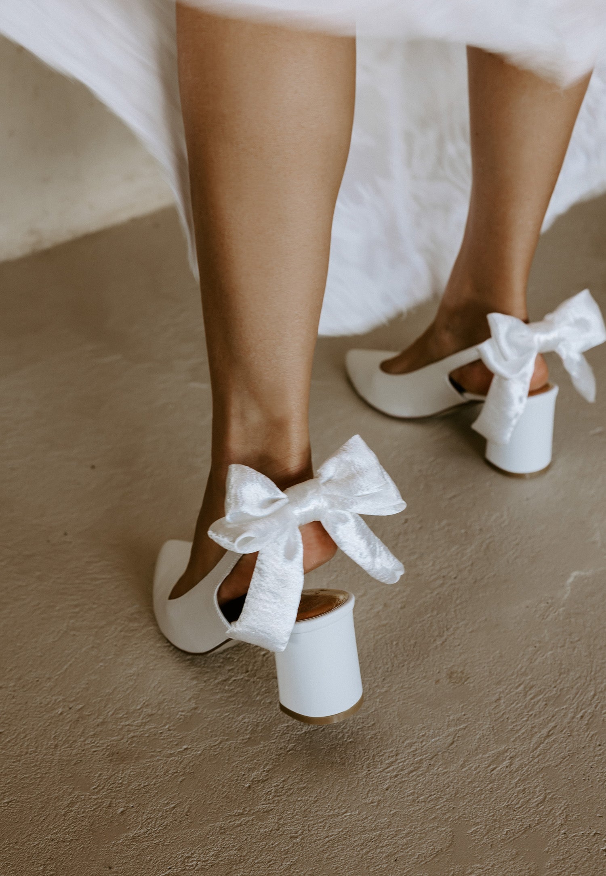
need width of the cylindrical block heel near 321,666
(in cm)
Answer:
About 4.4 centimetres.
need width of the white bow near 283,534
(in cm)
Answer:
About 11.3 centimetres.
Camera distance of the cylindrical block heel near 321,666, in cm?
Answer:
About 61.0 centimetres.
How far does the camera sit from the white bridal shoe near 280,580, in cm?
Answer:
About 59.1 centimetres.
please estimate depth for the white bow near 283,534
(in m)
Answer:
About 0.592 metres.
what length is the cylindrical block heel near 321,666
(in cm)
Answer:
About 6.8 centimetres.
